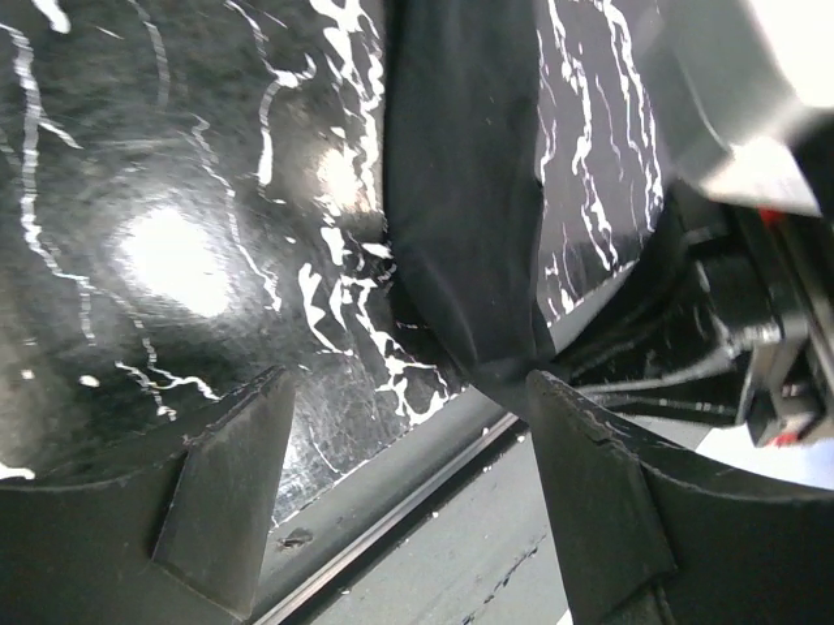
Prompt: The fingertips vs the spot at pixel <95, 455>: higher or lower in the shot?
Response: Higher

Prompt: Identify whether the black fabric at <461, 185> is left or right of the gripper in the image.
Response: Right

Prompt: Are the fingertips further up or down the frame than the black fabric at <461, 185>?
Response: Down

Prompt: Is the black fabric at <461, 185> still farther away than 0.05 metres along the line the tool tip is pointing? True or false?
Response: True

